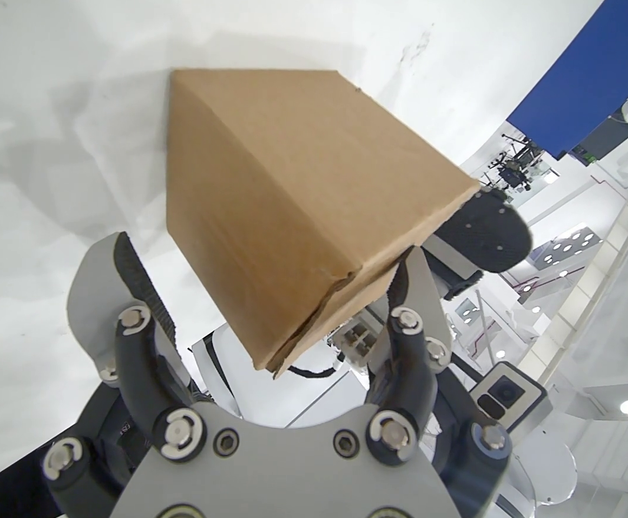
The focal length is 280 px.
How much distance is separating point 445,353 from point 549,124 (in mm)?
1009

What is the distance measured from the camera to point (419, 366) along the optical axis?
0.080 meters

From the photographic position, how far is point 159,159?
98 mm

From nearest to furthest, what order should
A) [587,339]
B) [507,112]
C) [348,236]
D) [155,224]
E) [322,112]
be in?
1. [348,236]
2. [322,112]
3. [155,224]
4. [507,112]
5. [587,339]

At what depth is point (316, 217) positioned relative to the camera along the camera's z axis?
6.7 cm

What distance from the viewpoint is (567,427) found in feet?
17.074

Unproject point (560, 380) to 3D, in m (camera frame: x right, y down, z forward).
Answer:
(5.267, 2.606, 6.247)

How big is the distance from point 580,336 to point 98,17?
889.9 centimetres

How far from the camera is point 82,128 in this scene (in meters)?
0.071

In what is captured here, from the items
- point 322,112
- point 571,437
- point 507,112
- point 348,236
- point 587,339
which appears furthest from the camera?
point 587,339

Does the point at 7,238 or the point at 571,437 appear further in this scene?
the point at 571,437

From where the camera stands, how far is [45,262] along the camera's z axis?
0.097 m

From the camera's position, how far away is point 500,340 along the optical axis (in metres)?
7.646

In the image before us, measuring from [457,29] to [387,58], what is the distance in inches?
2.50

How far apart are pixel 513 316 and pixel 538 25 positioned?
8.948 m

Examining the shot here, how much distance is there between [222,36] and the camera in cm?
7.8

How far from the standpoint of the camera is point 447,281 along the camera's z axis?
0.193 meters

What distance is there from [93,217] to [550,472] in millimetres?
677

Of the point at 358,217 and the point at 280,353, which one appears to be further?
the point at 280,353

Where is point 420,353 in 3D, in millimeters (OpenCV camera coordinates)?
(30, 27, 84)

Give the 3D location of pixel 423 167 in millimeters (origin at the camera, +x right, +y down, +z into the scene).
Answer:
(37, -31, 96)

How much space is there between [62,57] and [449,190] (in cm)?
11.3

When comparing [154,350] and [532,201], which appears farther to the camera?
[532,201]
